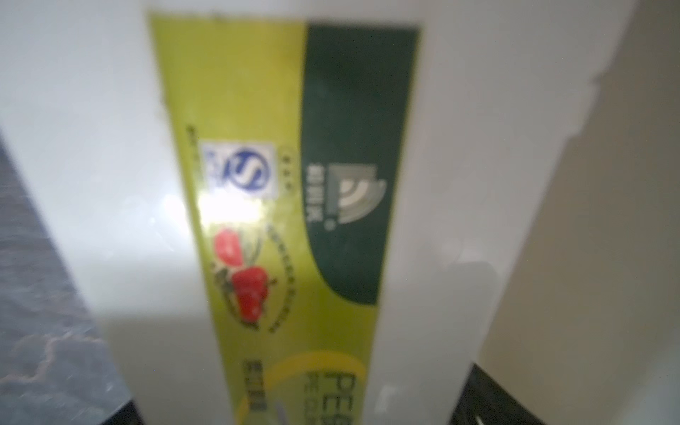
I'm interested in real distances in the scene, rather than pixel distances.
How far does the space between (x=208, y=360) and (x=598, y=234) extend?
0.163 m

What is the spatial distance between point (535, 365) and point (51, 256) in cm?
26.2

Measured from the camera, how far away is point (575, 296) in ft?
0.389

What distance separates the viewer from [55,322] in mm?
133

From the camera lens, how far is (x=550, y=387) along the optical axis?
0.135 meters

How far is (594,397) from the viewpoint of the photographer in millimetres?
135

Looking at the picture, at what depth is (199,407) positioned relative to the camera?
0.061 m

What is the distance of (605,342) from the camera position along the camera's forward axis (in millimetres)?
125

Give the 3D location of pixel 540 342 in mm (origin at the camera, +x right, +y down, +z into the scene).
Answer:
(111, 64, 126)

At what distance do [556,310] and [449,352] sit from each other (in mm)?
108

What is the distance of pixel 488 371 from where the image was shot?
0.434 feet

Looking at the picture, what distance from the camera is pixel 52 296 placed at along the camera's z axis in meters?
0.128

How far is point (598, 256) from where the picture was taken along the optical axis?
112 millimetres

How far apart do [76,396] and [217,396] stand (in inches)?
6.71

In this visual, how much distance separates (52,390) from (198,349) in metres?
0.184

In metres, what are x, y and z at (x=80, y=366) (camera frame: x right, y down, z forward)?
(-0.148, 0.085, 0.141)

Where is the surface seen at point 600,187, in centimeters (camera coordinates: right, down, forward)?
(11.7, -1.0, 10.4)
